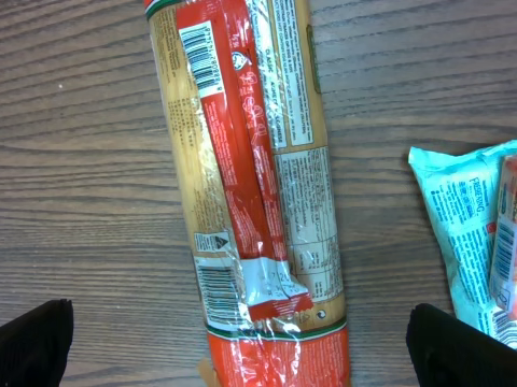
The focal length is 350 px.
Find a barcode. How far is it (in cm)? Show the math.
Pixel: (196, 36)
Edge pixels: (194, 26), (213, 93)
Size in pixels = √((213 − 194)² + (93 − 26)²) = 70 px
True size ≈ 3.2 cm
Distance from the camera = focal length × true size / size in pixels = 350 × 3.2 / 70 = 16.0 cm
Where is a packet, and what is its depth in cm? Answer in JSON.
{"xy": [457, 177], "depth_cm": 17.1}
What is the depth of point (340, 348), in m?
0.196
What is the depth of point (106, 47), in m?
0.208
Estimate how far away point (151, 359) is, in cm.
24.3
